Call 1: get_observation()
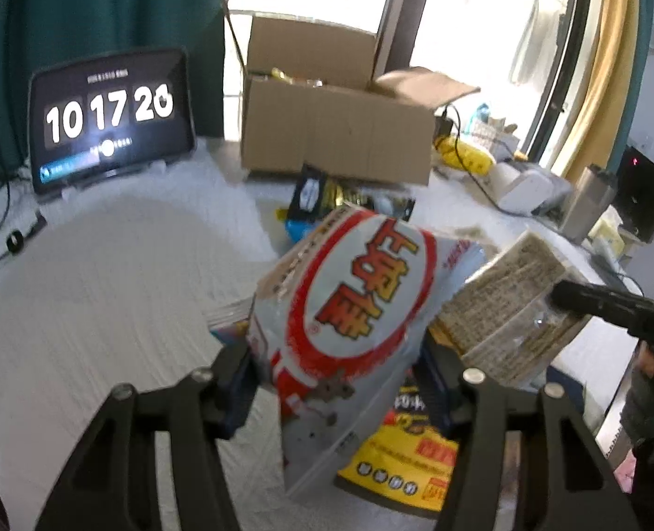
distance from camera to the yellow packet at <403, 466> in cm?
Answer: 12.6 cm
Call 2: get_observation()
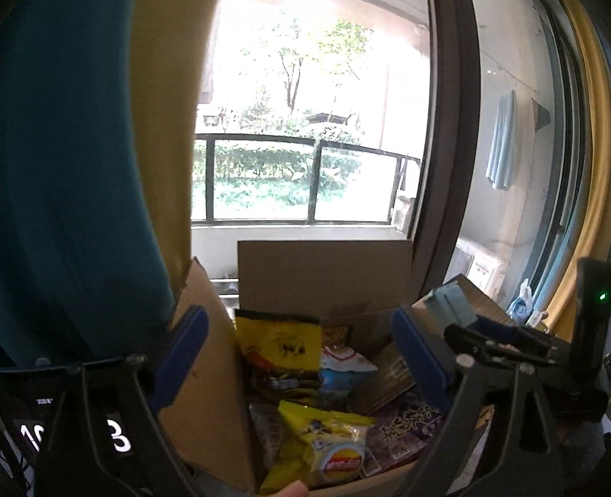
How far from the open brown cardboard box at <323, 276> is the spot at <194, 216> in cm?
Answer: 150.2 cm
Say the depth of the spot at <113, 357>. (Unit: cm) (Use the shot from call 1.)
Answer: 14.8 cm
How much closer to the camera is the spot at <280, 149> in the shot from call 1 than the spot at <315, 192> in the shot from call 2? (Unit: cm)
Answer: 153.8 cm
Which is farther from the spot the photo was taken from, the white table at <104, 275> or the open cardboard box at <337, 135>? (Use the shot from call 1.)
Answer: The open cardboard box
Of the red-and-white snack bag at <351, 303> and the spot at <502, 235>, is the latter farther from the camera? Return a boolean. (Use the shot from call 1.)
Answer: True
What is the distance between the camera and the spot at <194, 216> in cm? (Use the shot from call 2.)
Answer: 158.3 cm
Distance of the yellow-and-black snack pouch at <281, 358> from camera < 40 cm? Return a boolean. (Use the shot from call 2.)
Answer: True
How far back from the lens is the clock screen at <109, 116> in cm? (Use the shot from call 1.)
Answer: 25.3 cm
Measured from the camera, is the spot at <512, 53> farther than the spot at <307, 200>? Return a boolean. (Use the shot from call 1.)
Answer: True
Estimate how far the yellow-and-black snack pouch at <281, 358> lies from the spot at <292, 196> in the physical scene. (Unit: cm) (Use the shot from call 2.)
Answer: 160.5 cm
